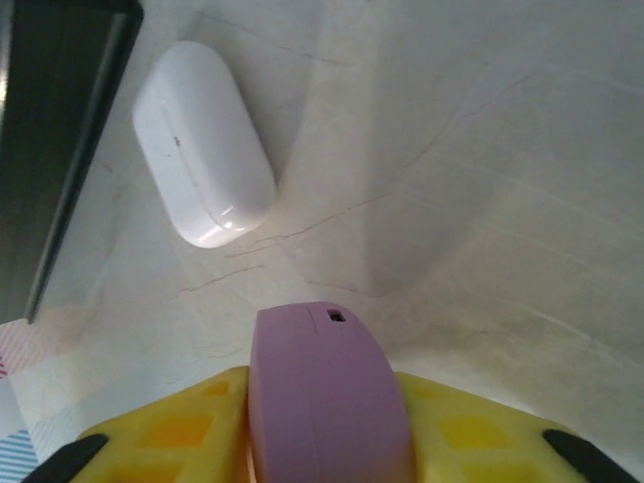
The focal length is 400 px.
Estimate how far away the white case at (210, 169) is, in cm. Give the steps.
True span ≈ 5.7 cm
Edge pixels: (163, 55), (238, 236)
Span in pixels = √((238 − 163)² + (236 − 55)²) = 196 px
Distance = focal length × true span / span in pixels = 400 × 5.7 / 196 = 11.6 cm
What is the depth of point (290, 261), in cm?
12.8
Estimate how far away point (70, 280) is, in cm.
27.5
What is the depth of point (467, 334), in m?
0.095
